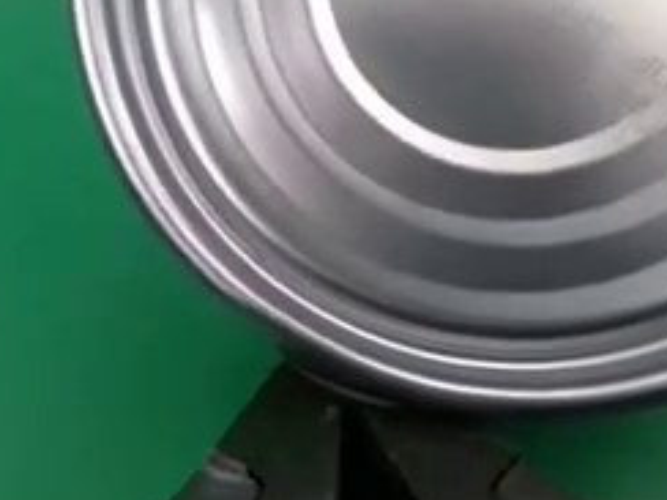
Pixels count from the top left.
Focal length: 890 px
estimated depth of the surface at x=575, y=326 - 0.09 metres
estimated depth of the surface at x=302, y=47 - 0.10 metres
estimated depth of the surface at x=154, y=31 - 0.09 metres
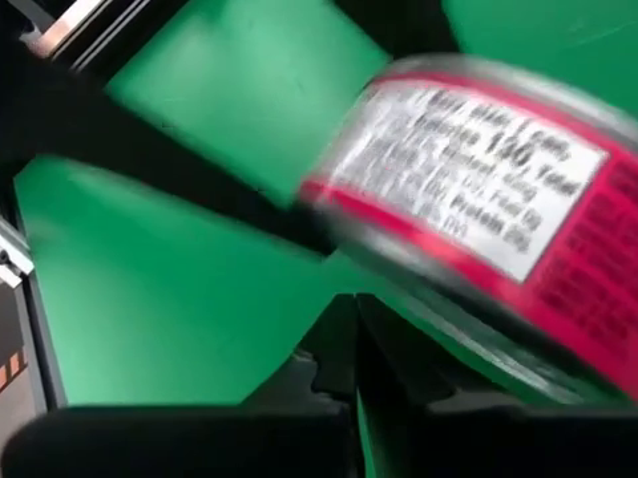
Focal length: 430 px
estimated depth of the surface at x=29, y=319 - 0.26 metres
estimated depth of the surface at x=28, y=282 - 0.28 metres
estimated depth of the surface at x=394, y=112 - 0.08 metres
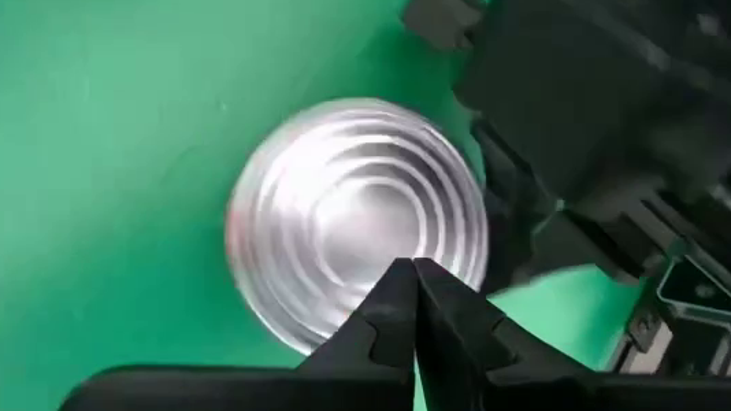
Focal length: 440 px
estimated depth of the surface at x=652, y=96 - 0.08 metres
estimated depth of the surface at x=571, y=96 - 0.09 metres
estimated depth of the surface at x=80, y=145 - 0.13 metres
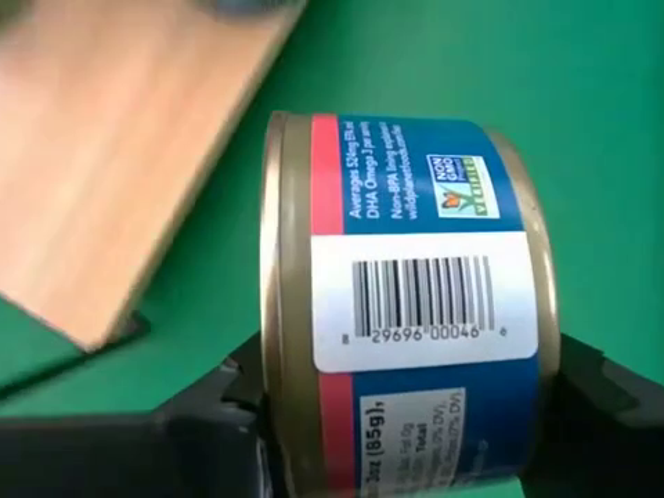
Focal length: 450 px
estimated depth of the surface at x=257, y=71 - 0.21 metres
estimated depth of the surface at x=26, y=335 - 0.27 metres
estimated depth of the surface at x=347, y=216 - 0.07 metres
